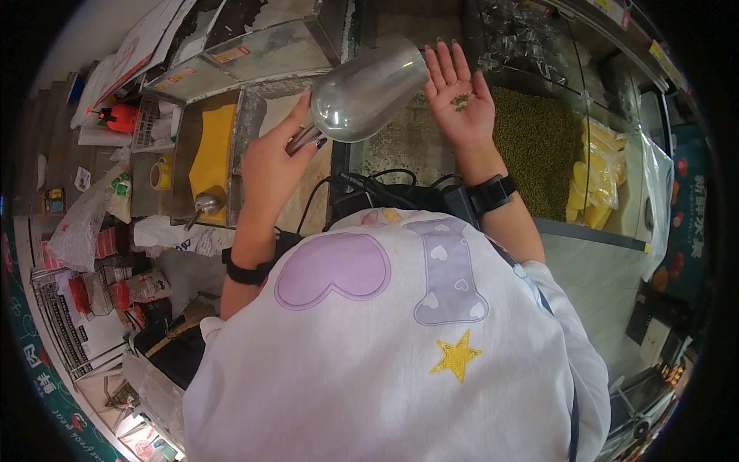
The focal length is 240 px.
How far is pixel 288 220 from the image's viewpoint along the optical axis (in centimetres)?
65.4

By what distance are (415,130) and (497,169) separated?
400mm

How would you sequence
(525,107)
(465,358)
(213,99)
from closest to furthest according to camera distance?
1. (465,358)
2. (525,107)
3. (213,99)

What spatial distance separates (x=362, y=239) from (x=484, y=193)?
179mm

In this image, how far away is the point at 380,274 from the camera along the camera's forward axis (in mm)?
155

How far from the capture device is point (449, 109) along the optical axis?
25.9 cm

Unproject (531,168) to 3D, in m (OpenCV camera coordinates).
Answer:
(0.429, -0.160, 0.465)

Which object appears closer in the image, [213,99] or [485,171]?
[485,171]

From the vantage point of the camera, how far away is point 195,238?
48.93 inches

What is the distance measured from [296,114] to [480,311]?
0.24m

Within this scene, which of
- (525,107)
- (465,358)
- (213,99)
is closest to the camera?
(465,358)

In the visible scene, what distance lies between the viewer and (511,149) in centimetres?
46.4

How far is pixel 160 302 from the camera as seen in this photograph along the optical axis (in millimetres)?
1589

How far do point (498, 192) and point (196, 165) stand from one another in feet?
2.88

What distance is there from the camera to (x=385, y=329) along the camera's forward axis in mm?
138

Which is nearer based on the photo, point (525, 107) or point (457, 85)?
point (457, 85)

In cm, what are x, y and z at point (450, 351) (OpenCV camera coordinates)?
(5.6, 7.4, 12.7)

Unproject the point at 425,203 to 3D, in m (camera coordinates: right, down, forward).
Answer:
(0.083, -0.036, 0.292)

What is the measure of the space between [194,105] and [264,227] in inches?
30.41

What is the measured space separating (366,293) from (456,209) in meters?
0.18

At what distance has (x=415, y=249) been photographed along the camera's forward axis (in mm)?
162

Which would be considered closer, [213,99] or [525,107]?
[525,107]

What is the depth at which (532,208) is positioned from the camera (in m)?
0.46
